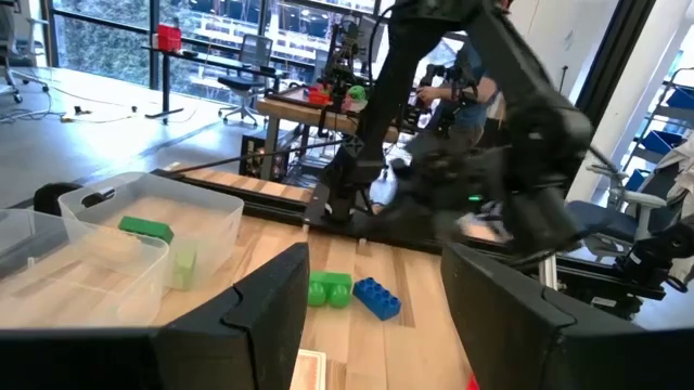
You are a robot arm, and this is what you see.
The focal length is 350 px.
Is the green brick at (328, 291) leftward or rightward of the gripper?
To grasp the green brick at (328, 291), the jaws have to slide left.
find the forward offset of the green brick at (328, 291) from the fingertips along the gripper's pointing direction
The gripper's remaining advance to be level with the green brick at (328, 291) is 299 millimeters.
